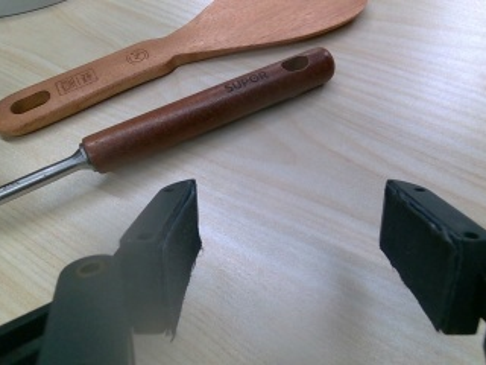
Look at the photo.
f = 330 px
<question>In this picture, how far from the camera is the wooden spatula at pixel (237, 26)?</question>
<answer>7.4 inches</answer>
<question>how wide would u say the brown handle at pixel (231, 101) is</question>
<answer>0.7 inches</answer>
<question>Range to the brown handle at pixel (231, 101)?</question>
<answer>5.9 inches</answer>
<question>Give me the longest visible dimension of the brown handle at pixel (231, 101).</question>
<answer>4.7 inches</answer>
